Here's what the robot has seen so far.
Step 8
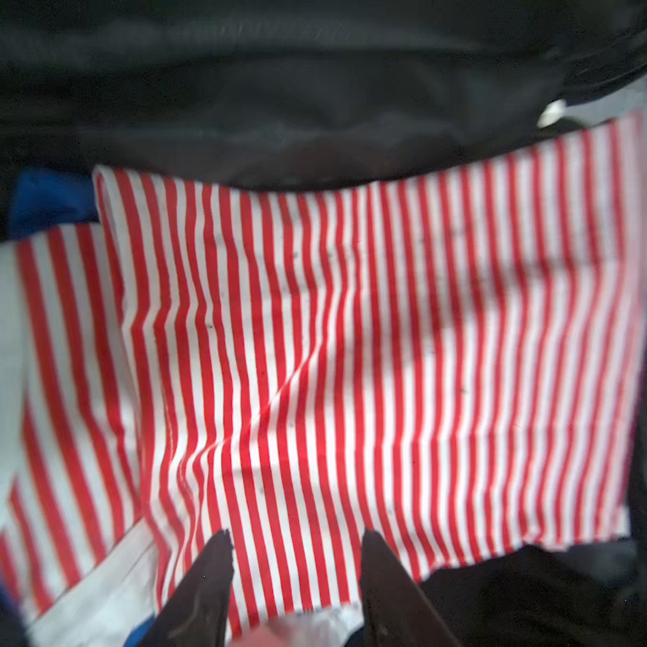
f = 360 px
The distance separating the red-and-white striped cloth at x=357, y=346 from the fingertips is 3.9 in.
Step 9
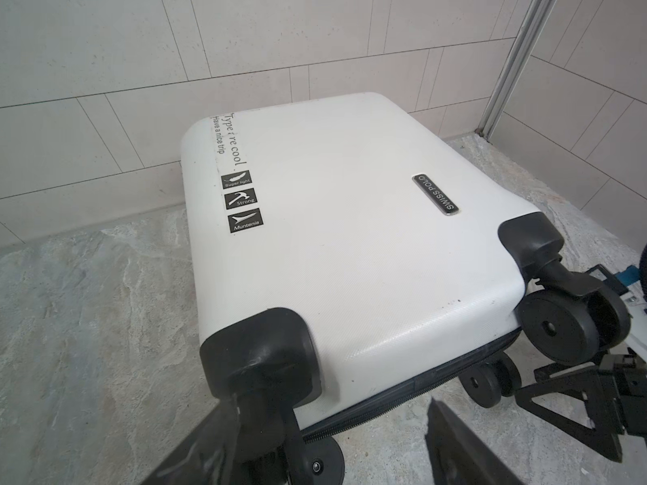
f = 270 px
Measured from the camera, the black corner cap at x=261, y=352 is 6.1 in away.
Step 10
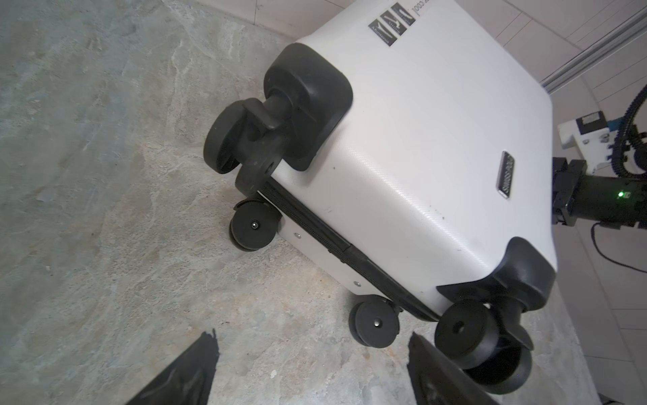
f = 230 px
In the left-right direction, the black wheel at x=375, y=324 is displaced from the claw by 3.5 in right.
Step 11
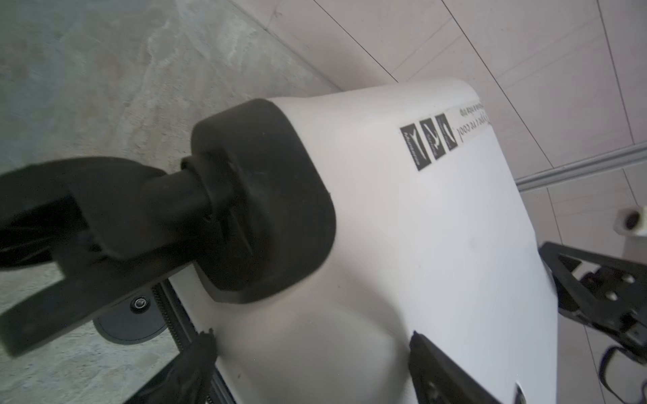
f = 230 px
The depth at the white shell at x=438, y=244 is 5.1 in.
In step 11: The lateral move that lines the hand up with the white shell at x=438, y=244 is 2.9 in right.
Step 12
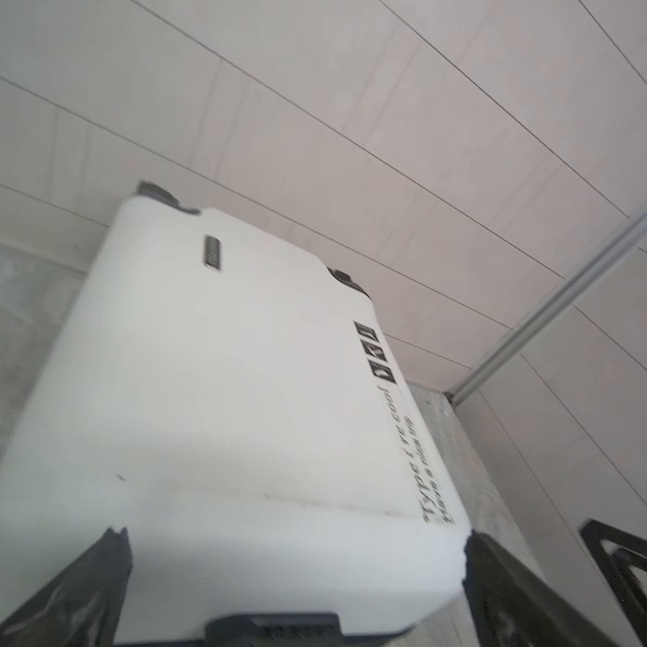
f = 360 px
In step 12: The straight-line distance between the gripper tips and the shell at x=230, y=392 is 5.2 in.
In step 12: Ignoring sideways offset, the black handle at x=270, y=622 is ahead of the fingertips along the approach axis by 1.8 in.
